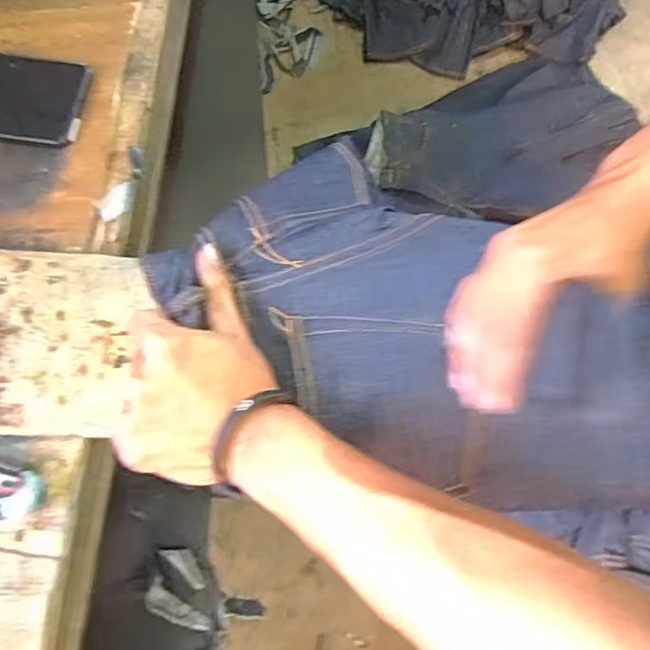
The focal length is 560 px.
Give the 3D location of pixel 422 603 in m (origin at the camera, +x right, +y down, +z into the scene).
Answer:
(0.042, 0.115, 0.258)

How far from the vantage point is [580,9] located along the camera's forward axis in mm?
1352

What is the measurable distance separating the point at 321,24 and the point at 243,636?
4.620 ft

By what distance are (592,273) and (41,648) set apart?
40.0 centimetres

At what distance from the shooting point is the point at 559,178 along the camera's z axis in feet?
3.95

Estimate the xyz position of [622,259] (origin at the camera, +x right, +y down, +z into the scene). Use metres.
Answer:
(0.168, -0.038, 0.304)

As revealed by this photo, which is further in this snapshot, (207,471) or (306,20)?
(306,20)

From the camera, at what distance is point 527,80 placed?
134.7 centimetres

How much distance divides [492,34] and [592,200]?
129.2 centimetres

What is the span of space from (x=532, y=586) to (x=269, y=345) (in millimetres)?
221

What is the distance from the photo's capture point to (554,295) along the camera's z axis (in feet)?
1.01

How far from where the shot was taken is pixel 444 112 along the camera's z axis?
1.25m

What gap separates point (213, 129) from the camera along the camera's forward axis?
1.12 meters

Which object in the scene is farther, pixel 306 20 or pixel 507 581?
pixel 306 20

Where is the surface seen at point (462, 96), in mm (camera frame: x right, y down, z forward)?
(349, -582, 1332)

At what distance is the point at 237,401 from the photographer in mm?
349

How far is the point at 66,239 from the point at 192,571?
0.90 metres

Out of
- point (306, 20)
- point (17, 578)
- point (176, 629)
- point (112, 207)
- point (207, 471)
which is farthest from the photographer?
point (306, 20)

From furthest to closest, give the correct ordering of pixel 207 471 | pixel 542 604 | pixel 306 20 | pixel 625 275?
pixel 306 20
pixel 207 471
pixel 625 275
pixel 542 604

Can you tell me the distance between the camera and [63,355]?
408mm

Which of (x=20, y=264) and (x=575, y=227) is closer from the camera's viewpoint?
(x=575, y=227)

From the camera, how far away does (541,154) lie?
1.23 metres

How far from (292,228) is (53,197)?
0.19 m
